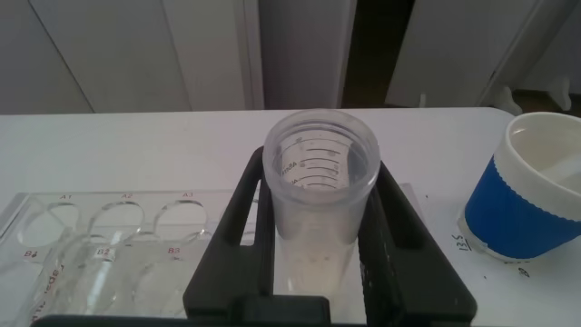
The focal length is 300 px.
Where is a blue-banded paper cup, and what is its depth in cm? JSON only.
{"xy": [519, 221], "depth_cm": 18.8}
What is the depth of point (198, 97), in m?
1.001
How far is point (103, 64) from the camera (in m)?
1.040
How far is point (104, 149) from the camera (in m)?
0.293
